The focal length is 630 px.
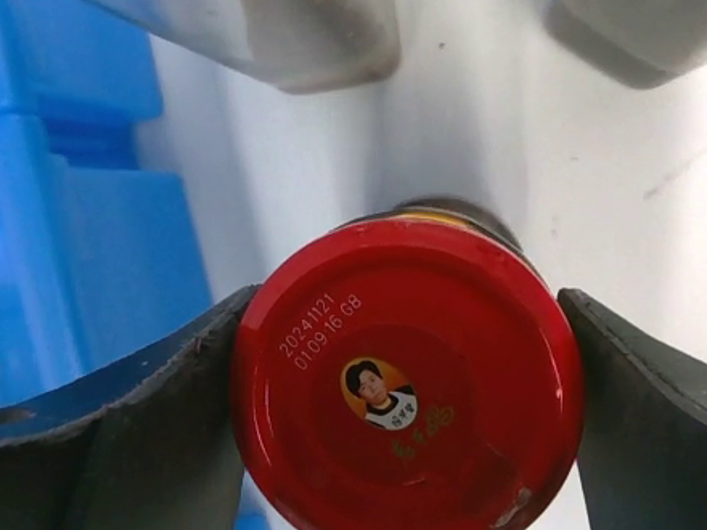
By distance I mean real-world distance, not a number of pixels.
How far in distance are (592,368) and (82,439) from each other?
0.09 m

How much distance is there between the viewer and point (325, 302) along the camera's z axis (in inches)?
4.42

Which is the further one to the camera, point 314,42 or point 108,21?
point 108,21

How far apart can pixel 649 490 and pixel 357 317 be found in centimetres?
5.3

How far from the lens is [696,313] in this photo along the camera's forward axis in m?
0.24

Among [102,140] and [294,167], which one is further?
[294,167]

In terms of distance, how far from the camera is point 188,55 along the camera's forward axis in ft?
0.87

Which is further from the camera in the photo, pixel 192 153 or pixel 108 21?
pixel 192 153

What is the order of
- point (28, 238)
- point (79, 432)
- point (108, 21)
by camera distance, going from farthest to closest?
point (108, 21), point (28, 238), point (79, 432)

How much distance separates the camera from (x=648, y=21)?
17.5 centimetres

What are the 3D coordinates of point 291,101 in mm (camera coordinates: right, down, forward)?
(-25, -67, 259)

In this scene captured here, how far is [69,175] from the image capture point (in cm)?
18.0

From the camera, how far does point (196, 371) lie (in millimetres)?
105

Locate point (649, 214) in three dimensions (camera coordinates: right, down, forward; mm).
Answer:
(118, -20, 240)

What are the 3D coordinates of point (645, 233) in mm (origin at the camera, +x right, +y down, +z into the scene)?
(117, -12, 241)

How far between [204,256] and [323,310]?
172mm

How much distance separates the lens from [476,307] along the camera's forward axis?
0.11 m

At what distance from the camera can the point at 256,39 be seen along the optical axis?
0.531 feet

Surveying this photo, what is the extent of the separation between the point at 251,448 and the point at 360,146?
163 millimetres

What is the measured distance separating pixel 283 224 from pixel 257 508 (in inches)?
4.93

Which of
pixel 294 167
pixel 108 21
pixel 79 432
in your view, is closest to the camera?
pixel 79 432

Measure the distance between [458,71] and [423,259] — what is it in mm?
161

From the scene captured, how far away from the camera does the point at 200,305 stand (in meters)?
0.26
